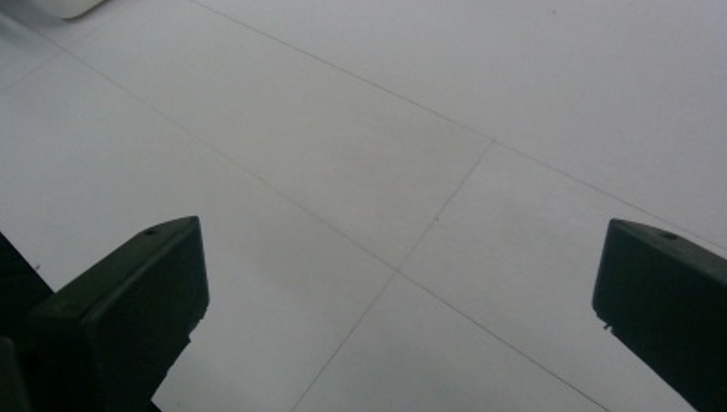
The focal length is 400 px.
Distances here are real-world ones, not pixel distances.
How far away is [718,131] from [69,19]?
448 mm

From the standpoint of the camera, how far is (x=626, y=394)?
0.496ft

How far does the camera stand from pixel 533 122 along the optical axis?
221 millimetres

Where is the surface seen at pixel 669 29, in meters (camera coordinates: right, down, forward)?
(0.191, -0.110, 0.246)

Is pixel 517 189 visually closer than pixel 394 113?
Yes

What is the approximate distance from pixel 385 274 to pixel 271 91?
143 mm

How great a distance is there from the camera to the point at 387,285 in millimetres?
183

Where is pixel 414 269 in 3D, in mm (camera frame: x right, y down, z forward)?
(24, 30, 185)

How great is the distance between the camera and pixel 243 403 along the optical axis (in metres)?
0.164

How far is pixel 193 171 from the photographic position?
0.227m

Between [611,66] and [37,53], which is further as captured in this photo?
[37,53]

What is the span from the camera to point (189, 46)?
0.284 m

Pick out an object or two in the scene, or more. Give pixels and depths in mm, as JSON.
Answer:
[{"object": "desk", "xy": [414, 175], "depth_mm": 212}]

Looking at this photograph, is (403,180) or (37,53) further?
(37,53)

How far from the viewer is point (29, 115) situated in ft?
0.865

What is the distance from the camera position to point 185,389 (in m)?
0.169

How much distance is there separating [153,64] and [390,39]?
168 millimetres

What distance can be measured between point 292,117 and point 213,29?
0.114 metres
